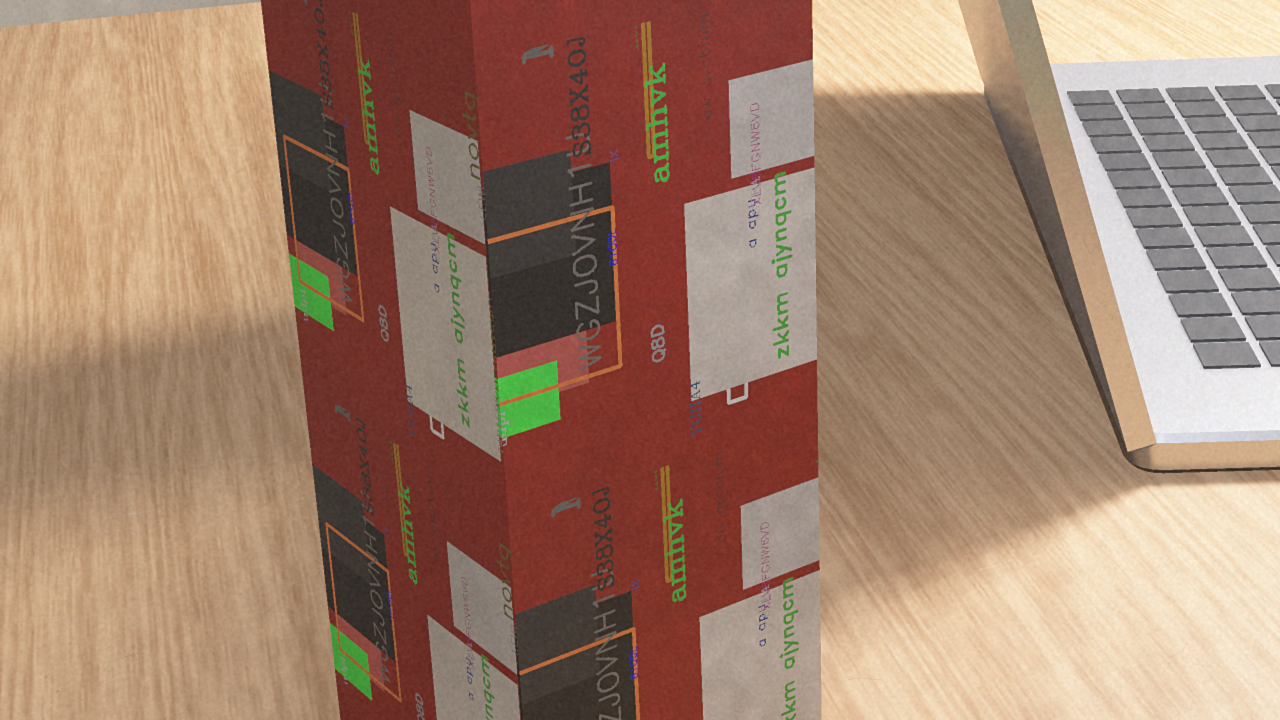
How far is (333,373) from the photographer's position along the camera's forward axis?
433mm

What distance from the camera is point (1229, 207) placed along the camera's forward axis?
2.539ft

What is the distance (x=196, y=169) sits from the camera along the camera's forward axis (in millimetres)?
897

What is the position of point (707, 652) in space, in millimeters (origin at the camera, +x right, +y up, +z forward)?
(12, -54, 426)

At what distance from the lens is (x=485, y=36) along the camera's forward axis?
35.7 centimetres

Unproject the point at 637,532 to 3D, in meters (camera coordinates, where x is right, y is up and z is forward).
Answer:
(0.000, -0.030, 0.407)

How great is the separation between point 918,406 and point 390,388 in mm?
287

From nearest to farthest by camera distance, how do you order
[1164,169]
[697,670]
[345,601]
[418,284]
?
[418,284]
[697,670]
[345,601]
[1164,169]

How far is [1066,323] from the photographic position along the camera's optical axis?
72.3 centimetres

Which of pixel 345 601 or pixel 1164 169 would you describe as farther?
pixel 1164 169

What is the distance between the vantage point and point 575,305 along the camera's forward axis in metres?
0.38

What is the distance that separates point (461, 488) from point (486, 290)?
0.143 ft

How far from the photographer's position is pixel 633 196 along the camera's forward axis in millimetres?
383

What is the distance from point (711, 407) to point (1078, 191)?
21.6cm

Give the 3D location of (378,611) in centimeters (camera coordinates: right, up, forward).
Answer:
(-5.0, -4.8, 44.6)

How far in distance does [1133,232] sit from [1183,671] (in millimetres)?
255

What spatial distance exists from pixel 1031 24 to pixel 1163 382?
12.8 cm

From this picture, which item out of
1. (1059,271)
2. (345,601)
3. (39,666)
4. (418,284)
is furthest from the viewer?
(1059,271)

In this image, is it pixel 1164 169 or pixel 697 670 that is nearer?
pixel 697 670

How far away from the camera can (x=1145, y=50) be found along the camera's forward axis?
3.245 ft

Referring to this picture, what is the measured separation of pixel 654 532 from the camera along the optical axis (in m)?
0.41

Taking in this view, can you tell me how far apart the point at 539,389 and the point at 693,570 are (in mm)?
54

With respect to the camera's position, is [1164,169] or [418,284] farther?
[1164,169]
